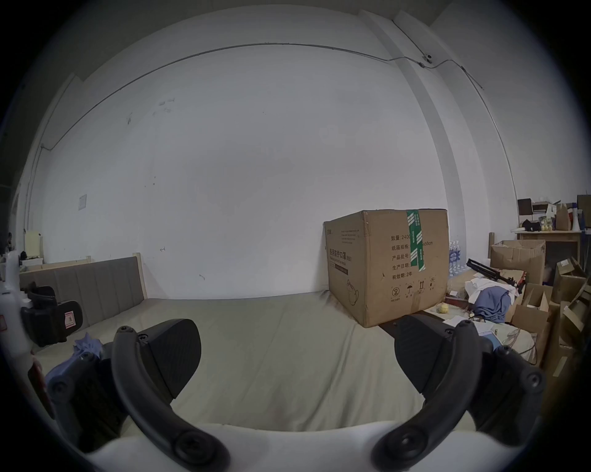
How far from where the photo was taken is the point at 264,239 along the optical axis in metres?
1.215

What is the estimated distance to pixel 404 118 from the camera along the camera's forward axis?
136.4 cm

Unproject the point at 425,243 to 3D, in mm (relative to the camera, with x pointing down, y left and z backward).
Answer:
(35, -613, -676)

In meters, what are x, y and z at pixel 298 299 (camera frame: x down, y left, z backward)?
(0.411, -0.018, -1.092)

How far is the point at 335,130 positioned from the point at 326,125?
3.37 inches

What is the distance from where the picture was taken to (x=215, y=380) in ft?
1.207

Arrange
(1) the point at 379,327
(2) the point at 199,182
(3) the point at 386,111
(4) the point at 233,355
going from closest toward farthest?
1. (4) the point at 233,355
2. (1) the point at 379,327
3. (2) the point at 199,182
4. (3) the point at 386,111

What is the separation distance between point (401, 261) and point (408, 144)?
1.414 meters

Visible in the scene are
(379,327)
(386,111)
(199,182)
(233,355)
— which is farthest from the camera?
(386,111)

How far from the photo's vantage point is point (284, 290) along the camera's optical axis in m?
1.226

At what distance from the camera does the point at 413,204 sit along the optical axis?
1.358 meters

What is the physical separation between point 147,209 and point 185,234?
449 millimetres

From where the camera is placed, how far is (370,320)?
25.66 inches

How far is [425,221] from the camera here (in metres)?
0.679

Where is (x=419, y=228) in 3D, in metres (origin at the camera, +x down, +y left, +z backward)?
(-0.036, -0.568, -0.673)

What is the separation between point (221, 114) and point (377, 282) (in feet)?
5.403

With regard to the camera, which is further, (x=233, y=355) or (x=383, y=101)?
(x=383, y=101)

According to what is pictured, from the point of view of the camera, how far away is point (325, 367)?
1.429ft

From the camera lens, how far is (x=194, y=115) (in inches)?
45.08

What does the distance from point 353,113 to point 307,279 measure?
150.1 cm

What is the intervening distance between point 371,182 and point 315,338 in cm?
121.8

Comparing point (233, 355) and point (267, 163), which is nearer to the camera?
point (233, 355)

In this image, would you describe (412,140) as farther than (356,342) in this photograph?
Yes
